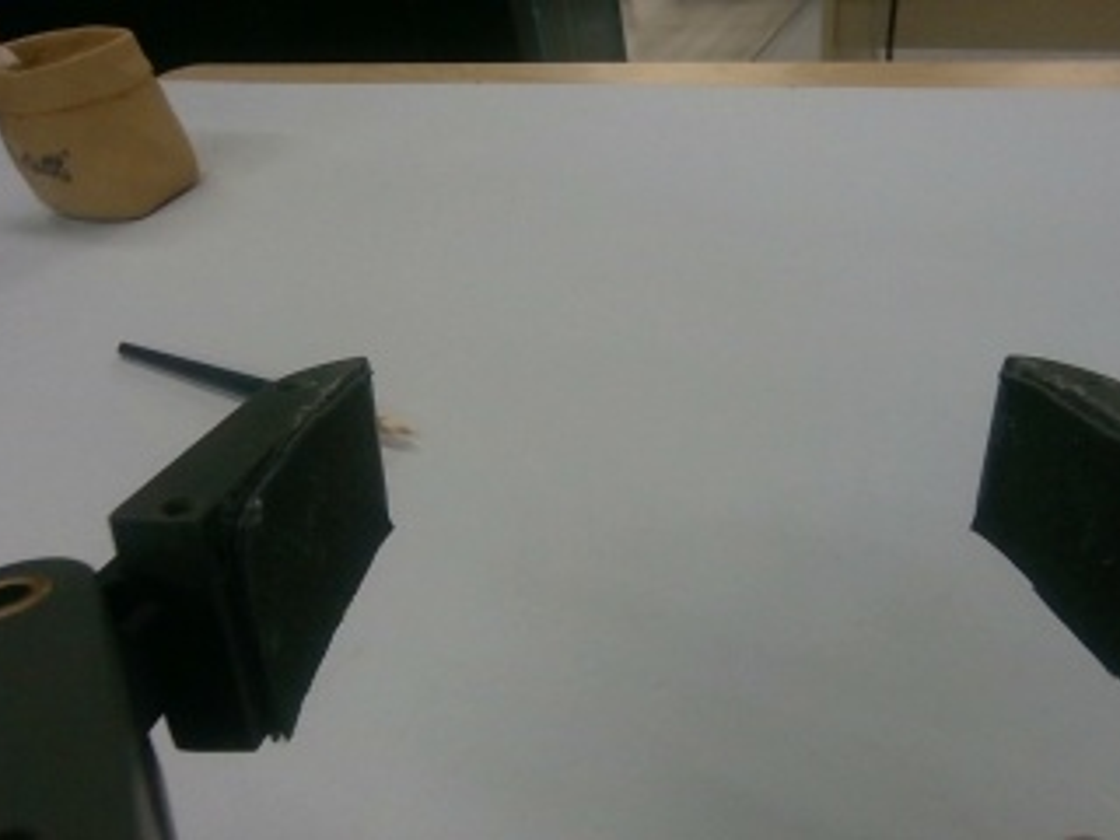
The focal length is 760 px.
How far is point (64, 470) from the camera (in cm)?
24.8
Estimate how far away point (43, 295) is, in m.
0.342
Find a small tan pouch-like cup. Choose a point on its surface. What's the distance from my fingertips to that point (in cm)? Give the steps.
Where the fingertips would meet: at (689, 464), depth ≈ 11.2 cm
Small tan pouch-like cup: at (82, 110), depth ≈ 35.7 cm
Ahead = object depth − fingertip depth = 35.7 − 11.2 = 24.5 cm
Right of the fingertips ≈ -26.8 cm
Down from the fingertips ≈ -15.3 cm
Straight-line distance = √(ahead² + right² + down²) = √(24.5² + (-26.8)² + (-15.3)²) = 39.4 cm
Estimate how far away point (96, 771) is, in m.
0.046
